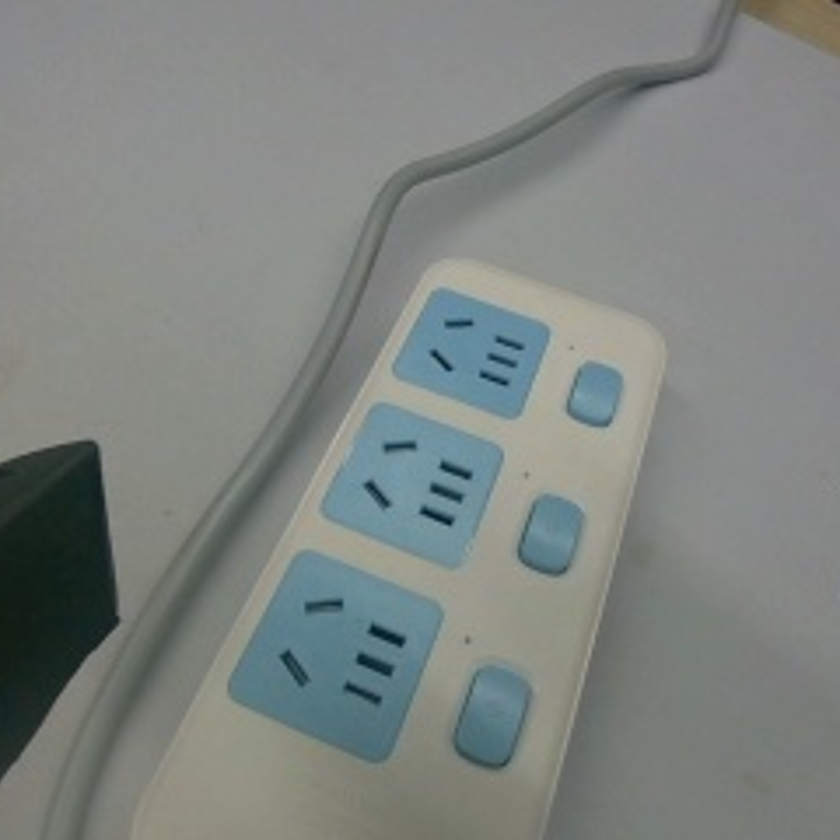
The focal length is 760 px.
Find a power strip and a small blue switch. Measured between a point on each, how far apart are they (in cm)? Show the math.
Power strip: pixel (379, 722), depth ~ 14.6 cm
Small blue switch: pixel (488, 733), depth ~ 14.5 cm
Gap in the image plane ~ 2.1 cm
Depth gap = 14.6 - 14.5 = 0.1 cm
Total distance = sqrt(gap in the image plane**2 + depth gap**2) = sqrt(2.1**2 + 0.1**2) = 2.1 cm
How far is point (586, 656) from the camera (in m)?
0.157
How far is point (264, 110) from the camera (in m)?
0.293
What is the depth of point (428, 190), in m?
0.274
